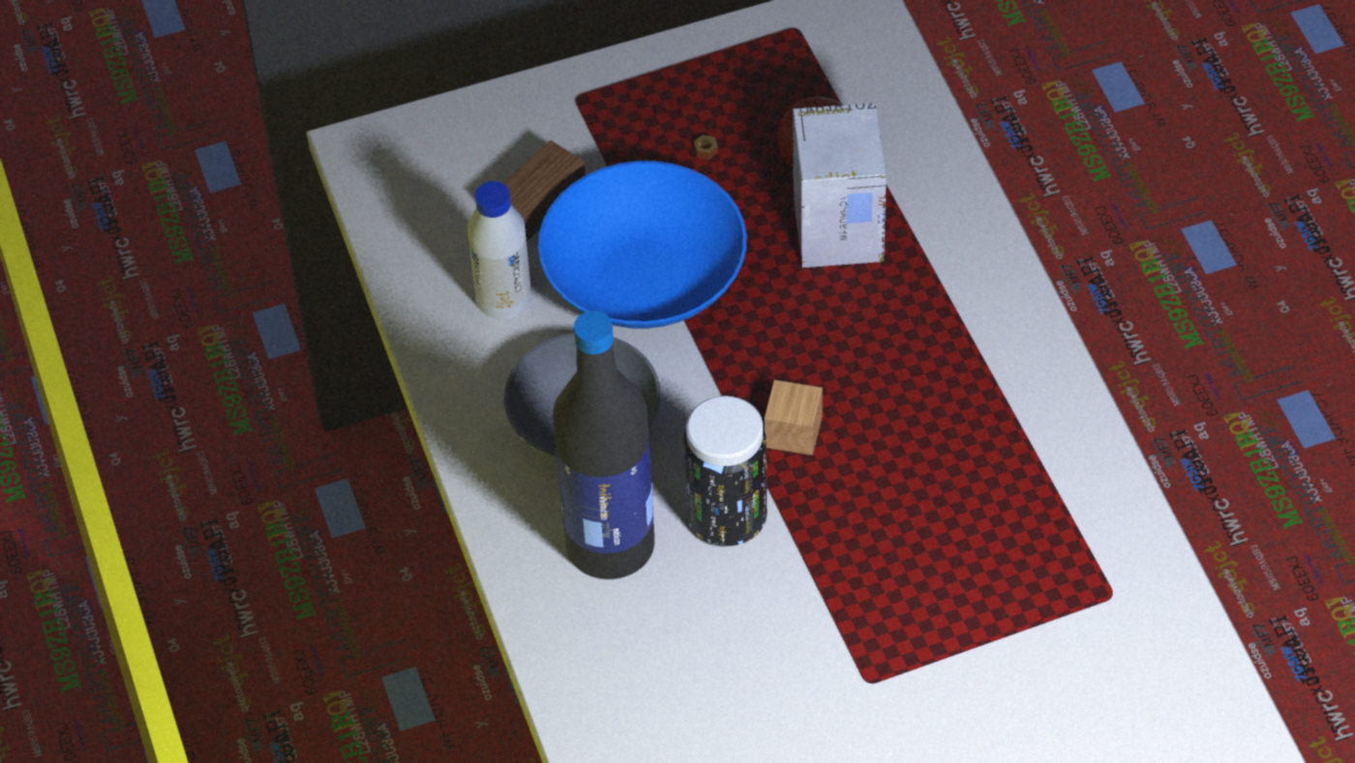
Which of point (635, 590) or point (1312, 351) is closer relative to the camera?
point (635, 590)

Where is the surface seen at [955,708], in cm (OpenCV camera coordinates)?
(22.7, 26.6, 291.7)

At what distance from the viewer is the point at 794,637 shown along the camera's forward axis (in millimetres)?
2962

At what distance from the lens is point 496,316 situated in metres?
3.165

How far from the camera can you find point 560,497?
2.954 meters

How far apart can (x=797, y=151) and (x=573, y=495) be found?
1.346ft

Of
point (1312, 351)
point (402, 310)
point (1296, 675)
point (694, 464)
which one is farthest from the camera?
point (1312, 351)

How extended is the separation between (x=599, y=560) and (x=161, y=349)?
3.999 feet

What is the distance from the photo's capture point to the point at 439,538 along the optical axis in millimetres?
3900

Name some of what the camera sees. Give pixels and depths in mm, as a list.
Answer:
- bottle (603, 459): 2861 mm
- box (839, 185): 3100 mm

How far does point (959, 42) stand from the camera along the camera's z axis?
430.5 centimetres

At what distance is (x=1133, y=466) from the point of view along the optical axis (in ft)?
10.021

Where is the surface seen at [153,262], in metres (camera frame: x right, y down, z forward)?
(-0.606, -0.137, 4.139)

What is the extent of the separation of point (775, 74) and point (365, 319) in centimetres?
71.6

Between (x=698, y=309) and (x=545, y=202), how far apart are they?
0.650 ft

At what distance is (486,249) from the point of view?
3.089m

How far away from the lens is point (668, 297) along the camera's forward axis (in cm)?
316.8

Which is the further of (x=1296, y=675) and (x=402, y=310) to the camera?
(x=1296, y=675)
